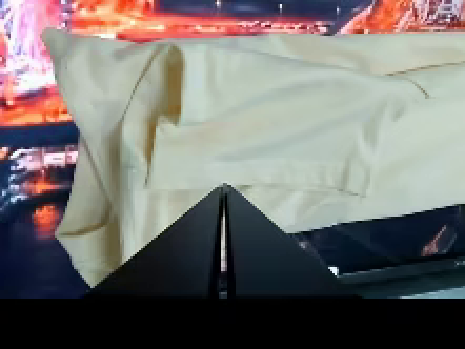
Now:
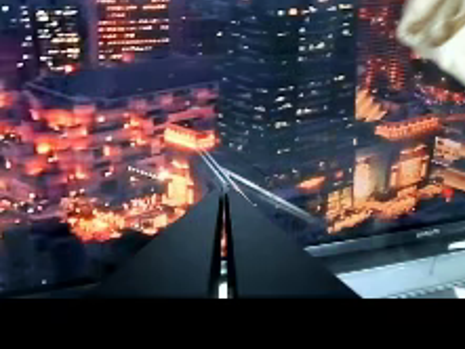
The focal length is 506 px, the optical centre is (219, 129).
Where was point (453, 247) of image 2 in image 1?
out of view
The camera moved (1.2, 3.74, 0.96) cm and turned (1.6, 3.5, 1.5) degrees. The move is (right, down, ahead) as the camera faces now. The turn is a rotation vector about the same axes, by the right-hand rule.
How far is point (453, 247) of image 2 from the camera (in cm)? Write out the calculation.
In image 1: out of view, so can't triangulate
Depth ≈ 52.0 cm
